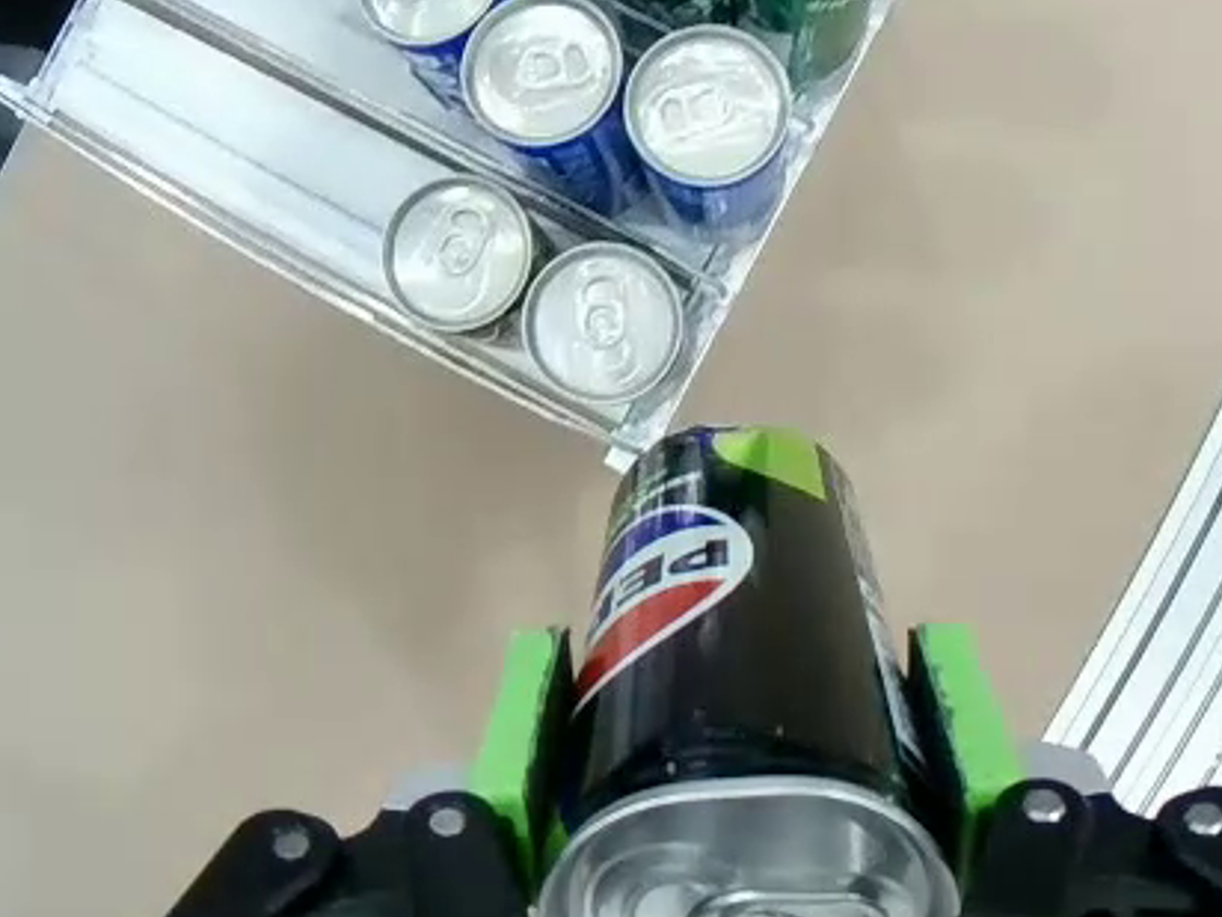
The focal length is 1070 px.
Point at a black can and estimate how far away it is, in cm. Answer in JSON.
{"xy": [751, 873], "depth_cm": 10.5}
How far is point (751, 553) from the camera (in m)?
0.149
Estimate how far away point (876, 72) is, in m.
0.472
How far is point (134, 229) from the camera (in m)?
0.465
